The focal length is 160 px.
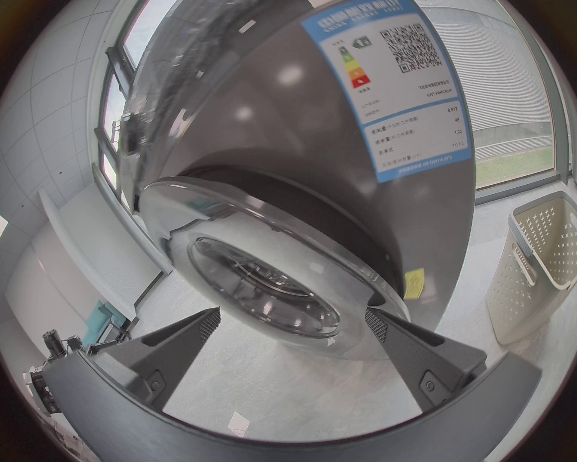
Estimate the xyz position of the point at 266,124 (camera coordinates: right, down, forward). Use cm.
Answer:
(-1.5, -7.1, 9.2)

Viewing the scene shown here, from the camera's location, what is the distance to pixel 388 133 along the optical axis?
2.79 inches

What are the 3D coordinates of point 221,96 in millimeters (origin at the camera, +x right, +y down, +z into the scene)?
(-49, -96, 85)

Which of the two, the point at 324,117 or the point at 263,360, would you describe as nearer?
the point at 324,117

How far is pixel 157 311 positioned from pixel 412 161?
2.647 m

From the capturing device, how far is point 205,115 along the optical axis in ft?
0.322

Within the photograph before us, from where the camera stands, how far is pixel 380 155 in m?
0.080

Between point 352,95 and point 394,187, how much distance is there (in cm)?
6.2

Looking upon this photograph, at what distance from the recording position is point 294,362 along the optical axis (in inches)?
20.24

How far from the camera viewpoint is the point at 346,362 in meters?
0.427

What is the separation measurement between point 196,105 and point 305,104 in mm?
89

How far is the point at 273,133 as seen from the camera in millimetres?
95

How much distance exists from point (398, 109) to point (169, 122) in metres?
0.186

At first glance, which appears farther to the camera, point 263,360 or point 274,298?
point 263,360

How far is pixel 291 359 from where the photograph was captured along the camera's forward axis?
53.0cm

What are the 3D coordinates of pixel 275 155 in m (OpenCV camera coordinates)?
(-0.010, -0.054, 0.105)

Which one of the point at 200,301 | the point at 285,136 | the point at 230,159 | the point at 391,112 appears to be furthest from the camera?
the point at 200,301

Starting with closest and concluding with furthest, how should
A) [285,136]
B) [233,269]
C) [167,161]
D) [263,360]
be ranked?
[285,136]
[167,161]
[233,269]
[263,360]

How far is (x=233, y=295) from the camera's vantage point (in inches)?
15.00

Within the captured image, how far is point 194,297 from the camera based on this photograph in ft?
4.541

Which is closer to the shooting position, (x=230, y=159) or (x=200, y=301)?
(x=230, y=159)

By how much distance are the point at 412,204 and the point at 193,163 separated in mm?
196
